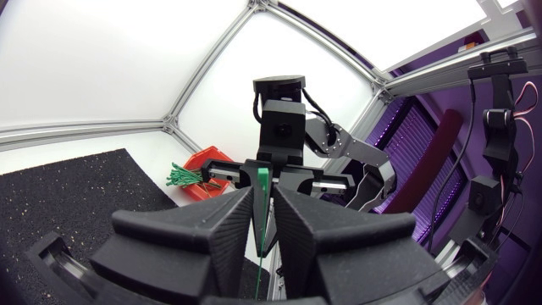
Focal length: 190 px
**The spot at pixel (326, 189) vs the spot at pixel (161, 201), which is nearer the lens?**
The spot at pixel (326, 189)

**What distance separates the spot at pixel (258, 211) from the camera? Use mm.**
~141 millimetres

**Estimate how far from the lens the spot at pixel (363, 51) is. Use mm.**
~631 millimetres

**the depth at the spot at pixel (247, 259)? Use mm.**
~466 millimetres

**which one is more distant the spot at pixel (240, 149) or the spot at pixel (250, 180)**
The spot at pixel (240, 149)

